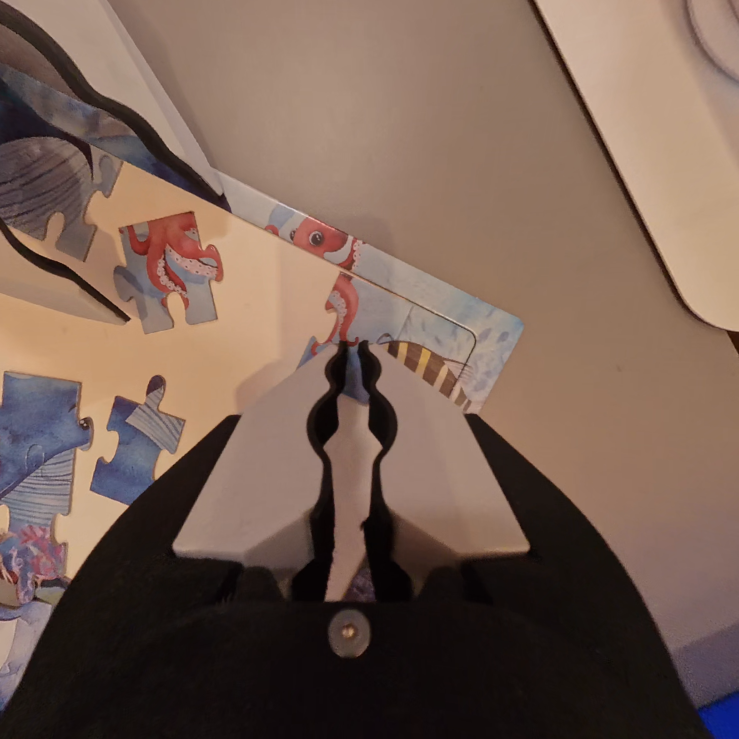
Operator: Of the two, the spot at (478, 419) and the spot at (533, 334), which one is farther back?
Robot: The spot at (533, 334)
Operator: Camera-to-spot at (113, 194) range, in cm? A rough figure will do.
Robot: 16 cm
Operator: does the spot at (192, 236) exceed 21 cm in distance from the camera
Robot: No
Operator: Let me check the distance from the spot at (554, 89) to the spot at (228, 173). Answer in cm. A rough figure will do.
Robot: 14 cm
